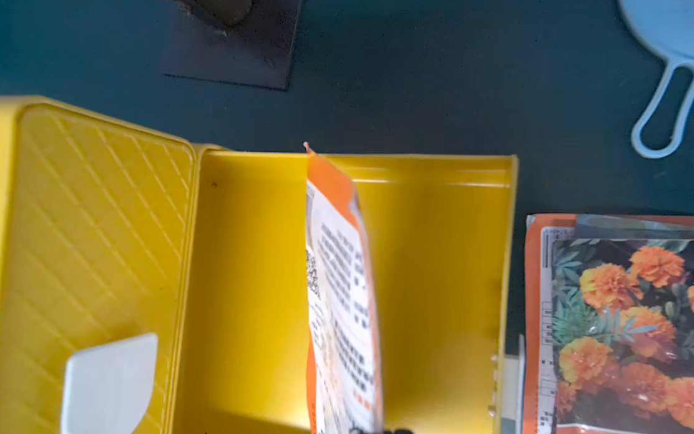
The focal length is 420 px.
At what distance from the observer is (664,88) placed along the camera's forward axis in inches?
9.85

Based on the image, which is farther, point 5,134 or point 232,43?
point 232,43

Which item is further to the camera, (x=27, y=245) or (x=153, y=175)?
(x=153, y=175)

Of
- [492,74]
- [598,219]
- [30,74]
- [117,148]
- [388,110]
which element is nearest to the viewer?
[117,148]

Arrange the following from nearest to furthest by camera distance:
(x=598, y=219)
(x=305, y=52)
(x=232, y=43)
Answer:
(x=598, y=219), (x=305, y=52), (x=232, y=43)

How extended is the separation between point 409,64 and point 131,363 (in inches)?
10.09

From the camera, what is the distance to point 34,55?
49.5cm

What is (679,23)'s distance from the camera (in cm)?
24.6

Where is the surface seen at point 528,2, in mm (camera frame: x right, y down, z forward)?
(124, -136, 285)

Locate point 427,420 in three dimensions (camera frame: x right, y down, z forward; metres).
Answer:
(0.041, 0.096, 0.210)

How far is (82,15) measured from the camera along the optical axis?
46.7 cm

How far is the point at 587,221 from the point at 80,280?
10.68 inches

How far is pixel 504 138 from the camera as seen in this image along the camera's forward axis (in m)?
0.29

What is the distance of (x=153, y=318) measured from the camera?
0.585 ft

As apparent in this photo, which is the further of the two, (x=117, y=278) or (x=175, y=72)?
(x=175, y=72)

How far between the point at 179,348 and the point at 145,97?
0.31 meters

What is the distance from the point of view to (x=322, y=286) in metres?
0.11

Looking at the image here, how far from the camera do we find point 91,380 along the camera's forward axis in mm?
147

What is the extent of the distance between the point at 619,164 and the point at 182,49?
375 millimetres

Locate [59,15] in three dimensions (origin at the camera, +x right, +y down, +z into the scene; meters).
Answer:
(-0.317, -0.207, 0.482)

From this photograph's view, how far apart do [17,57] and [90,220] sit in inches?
19.51

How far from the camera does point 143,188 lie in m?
0.17

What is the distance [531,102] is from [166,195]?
0.23m
